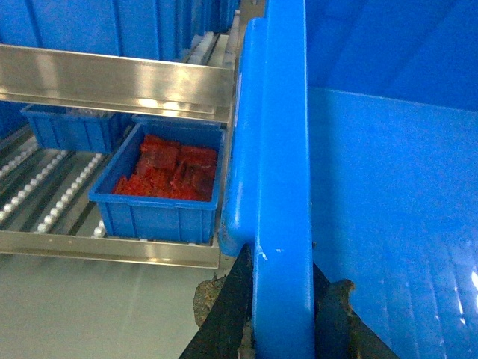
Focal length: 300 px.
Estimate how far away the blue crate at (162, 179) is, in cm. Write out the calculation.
Real size ≈ 34.7 cm
Opposite edges: (102, 174), (219, 185)
Size in pixels = √((219 - 102)² + (185 - 174)²) = 118 px
Depth = focal length · real size / size in pixels = 300 · 34.7 / 118 = 88.2 cm
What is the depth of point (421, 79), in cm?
28.8
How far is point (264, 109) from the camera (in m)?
0.094
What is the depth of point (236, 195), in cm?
8.4
